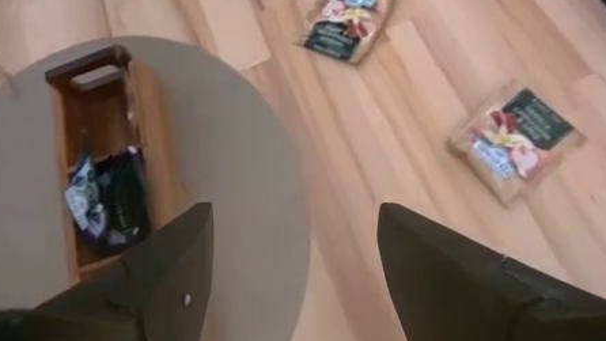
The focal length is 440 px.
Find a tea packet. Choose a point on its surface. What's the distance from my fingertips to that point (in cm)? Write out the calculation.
Where the fingertips would meet: pixel (301, 222), depth ≈ 10.9 cm
Tea packet: pixel (514, 141), depth ≈ 31.4 cm
Ahead = object depth − fingertip depth = 31.4 − 10.9 = 20.5 cm
Right of the fingertips ≈ 17.3 cm
Down from the fingertips ≈ -2.2 cm
Straight-line distance = √(ahead² + right² + down²) = √(20.5² + 17.3² + (-2.2)²) = 26.9 cm
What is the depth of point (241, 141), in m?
0.37
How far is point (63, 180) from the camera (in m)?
0.33
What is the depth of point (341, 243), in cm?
32.2
